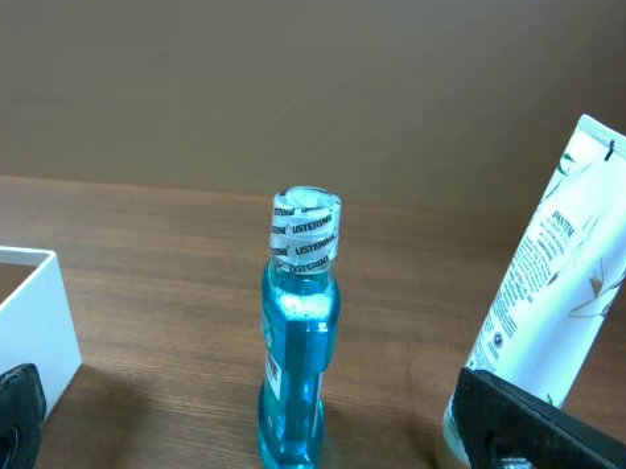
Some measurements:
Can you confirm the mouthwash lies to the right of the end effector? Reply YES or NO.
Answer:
YES
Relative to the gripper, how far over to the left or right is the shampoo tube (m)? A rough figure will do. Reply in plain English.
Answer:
Measured left/right from the fingertips, the shampoo tube sits 0.13m to the right.
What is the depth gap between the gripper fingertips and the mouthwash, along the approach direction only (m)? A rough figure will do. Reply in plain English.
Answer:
The fingertips would draw level with the mouthwash after a forward move of 0.08m.
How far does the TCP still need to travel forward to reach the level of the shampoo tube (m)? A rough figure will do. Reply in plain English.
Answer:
Looking down the gripper's axis, the fingertips are behind the shampoo tube by 0.08m.
